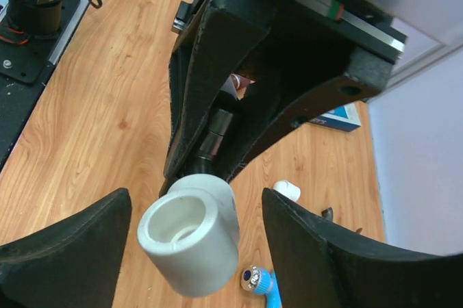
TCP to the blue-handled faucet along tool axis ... 5.3 cm
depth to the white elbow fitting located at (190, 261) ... 11.0 cm
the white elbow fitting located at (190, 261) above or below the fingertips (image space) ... below
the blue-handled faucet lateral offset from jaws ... 8.6 cm right
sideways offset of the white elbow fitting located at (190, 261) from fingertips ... 0.3 cm right
